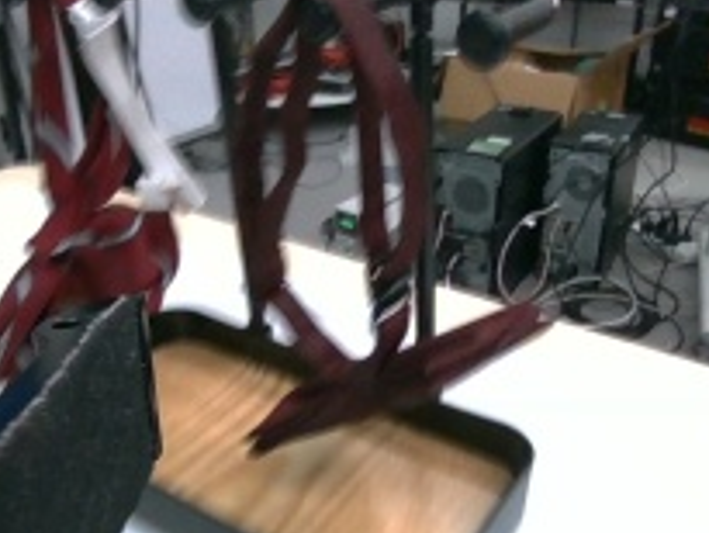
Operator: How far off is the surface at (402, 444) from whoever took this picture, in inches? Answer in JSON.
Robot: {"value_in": 12}
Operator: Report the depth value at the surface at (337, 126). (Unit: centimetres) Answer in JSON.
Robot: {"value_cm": 286}
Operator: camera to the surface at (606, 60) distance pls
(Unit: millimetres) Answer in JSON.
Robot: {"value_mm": 2417}
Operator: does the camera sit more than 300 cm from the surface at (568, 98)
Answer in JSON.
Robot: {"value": false}
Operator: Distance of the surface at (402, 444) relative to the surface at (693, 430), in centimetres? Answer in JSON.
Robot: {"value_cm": 13}
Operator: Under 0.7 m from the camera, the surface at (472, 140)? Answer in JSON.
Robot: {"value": false}
